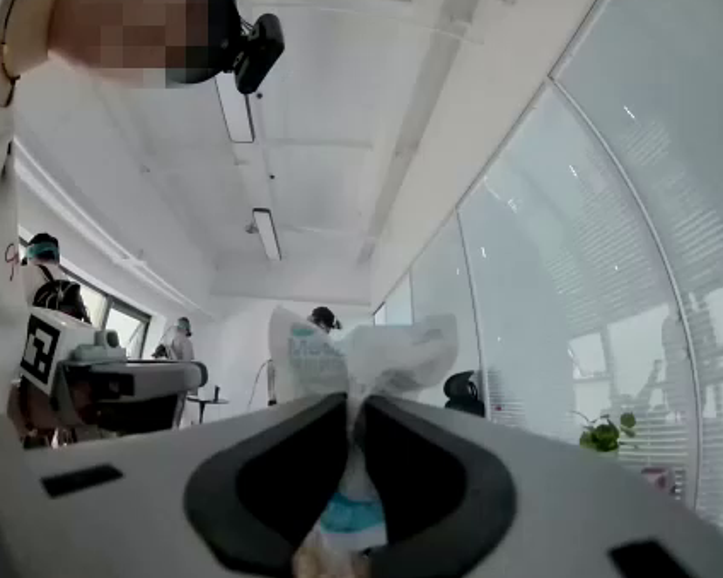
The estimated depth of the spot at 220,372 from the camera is 3.93 m.
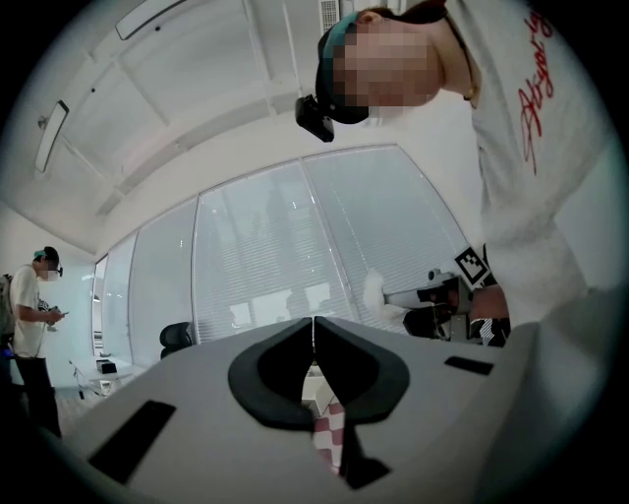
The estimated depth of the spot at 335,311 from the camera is 0.85 m.
